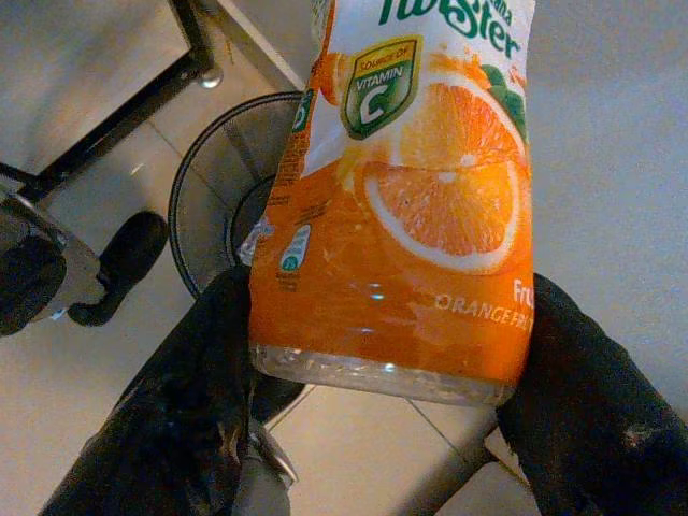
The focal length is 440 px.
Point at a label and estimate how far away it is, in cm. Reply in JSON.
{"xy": [410, 204], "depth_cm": 7.2}
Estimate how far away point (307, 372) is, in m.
0.073
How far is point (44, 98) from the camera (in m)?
0.583
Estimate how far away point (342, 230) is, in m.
0.073
